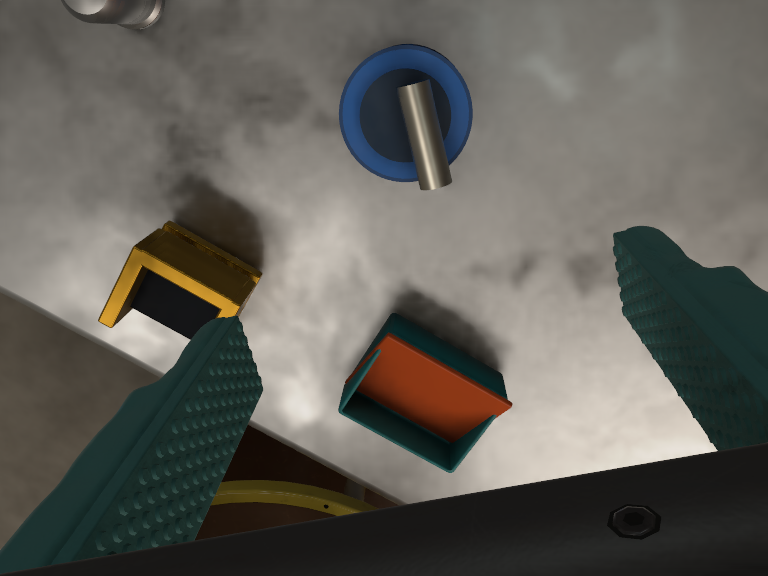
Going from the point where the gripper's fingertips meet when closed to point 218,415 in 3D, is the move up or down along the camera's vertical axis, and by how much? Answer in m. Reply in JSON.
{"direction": "down", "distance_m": 0.023}

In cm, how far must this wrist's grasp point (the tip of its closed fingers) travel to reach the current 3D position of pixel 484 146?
45.0

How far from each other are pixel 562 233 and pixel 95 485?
0.562 metres

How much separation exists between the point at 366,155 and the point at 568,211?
19.7cm

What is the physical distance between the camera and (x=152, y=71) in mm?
603

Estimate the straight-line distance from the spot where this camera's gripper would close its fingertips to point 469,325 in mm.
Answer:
489

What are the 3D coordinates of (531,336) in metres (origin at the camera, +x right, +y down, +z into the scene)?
(0.143, 0.047, 0.668)

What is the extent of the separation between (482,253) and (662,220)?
0.163 meters

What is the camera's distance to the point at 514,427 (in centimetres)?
70.5

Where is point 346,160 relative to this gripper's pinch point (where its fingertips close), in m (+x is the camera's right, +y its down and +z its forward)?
(-0.046, -0.122, 0.434)

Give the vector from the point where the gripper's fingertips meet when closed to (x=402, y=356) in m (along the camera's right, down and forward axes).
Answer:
(0.005, 0.055, 0.440)

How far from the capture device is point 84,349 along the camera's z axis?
1.524m

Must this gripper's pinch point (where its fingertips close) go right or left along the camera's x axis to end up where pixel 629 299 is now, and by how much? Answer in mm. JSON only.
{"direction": "right", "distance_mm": 49}

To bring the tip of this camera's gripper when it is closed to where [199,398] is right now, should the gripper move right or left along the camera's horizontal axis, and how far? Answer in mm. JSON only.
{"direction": "left", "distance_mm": 53}

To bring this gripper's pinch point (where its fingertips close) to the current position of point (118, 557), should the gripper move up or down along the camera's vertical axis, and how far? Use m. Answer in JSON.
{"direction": "down", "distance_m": 0.024}

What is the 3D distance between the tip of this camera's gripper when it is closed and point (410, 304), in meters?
0.479

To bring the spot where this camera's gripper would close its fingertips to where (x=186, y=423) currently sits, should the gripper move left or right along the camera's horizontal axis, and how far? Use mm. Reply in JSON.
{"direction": "left", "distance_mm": 53}

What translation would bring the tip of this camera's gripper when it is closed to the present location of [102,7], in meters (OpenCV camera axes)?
(-0.218, -0.213, 0.318)

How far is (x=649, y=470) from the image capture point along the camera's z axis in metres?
0.070

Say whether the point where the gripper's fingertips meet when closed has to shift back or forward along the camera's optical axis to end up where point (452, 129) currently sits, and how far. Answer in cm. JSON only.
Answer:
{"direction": "forward", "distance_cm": 36.0}
